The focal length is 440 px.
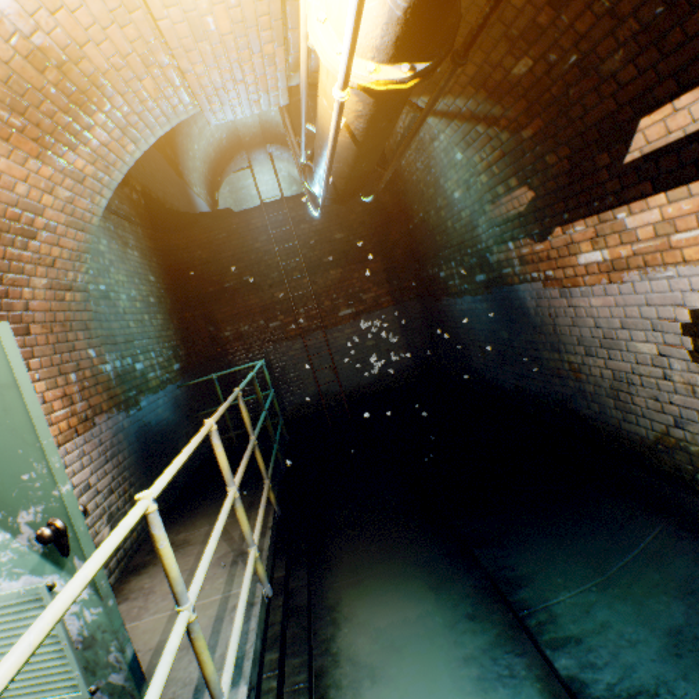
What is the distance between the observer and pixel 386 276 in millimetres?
9053

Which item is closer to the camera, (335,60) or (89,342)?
(335,60)

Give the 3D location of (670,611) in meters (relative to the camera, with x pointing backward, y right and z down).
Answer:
(-2.92, 2.06, 1.69)

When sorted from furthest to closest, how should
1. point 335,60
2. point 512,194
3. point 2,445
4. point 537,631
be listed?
point 512,194
point 537,631
point 2,445
point 335,60

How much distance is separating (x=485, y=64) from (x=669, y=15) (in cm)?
130

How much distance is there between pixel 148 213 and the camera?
812 centimetres

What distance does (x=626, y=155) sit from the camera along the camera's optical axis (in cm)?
291

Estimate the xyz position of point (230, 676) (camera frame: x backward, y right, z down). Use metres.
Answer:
(-2.00, -0.55, 1.51)

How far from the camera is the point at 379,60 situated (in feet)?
5.62

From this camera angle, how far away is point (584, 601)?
328 cm

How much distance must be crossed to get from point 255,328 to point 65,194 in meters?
5.48

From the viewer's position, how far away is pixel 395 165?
121 inches

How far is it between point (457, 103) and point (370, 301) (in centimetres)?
536

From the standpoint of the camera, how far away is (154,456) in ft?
17.2

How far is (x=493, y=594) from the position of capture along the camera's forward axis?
3.80 m

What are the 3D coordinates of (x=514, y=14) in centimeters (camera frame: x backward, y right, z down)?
(-278, 100, -204)

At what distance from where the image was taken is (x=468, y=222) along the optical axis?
5.76 m

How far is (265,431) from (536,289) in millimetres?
6129

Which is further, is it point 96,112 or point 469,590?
point 469,590

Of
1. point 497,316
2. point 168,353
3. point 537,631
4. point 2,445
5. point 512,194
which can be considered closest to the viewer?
point 2,445

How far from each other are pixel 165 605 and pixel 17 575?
135 centimetres

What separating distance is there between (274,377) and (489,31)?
277 inches

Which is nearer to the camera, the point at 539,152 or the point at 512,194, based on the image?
the point at 539,152
